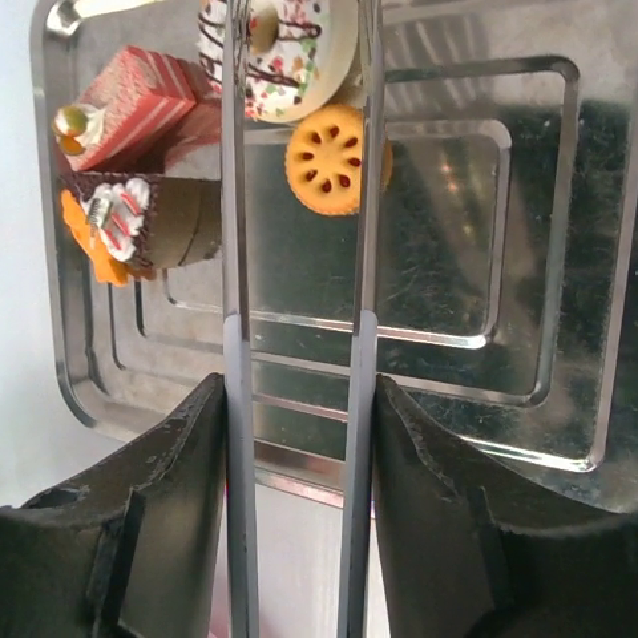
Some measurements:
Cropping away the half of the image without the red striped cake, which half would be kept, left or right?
left
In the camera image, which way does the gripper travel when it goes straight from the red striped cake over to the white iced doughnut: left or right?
right
